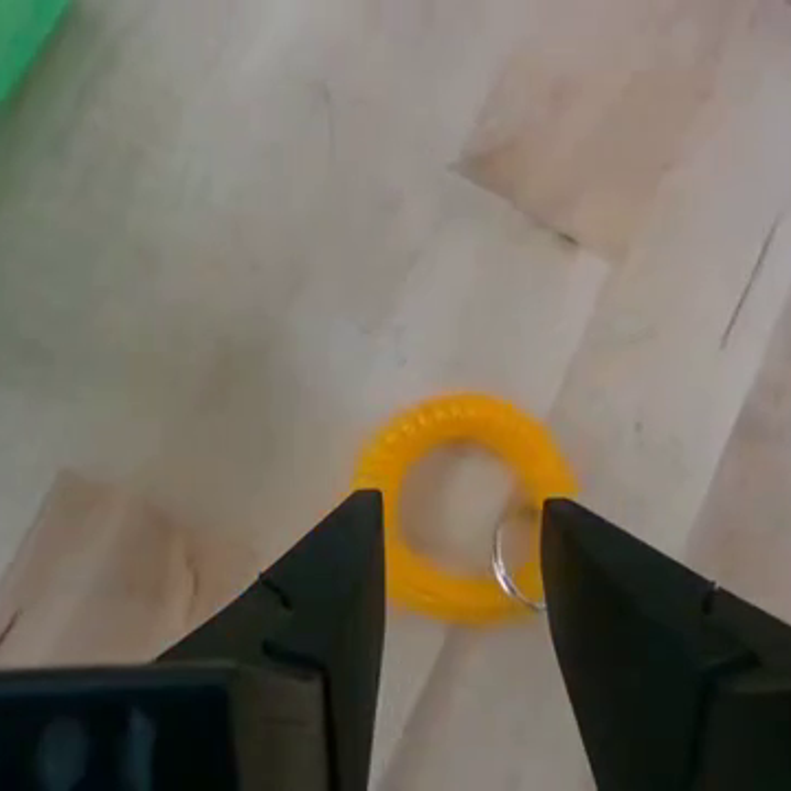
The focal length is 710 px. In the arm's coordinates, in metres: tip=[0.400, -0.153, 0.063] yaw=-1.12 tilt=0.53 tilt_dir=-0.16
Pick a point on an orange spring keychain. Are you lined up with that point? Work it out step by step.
Orange spring keychain: at (462, 506)
Spot straight below the gripper: (368, 500)
Error right in the picture ≈ 0.024 m
Error up in the picture ≈ -0.001 m
Picture right, in the arm's axes = (cos(yaw), sin(yaw)) = (cos(-1.12), sin(-1.12)) = (0.436, -0.900)
Picture up, in the arm's axes = (-sin(yaw), cos(yaw)) = (0.900, 0.436)
Move = error right × picture right + error up × picture up = 0.024 × (0.436, -0.900) + (-0.001) × (0.900, 0.436) = (0.010, -0.022) m
New position = tip + move = (0.400, -0.153) + (0.010, -0.022) = (0.410, -0.175) m
Distance to move = √(0.010² + (-0.022)²) = 0.024 m
Lined up (within 0.02 m)? 0.024 ≥ 0.02, so no
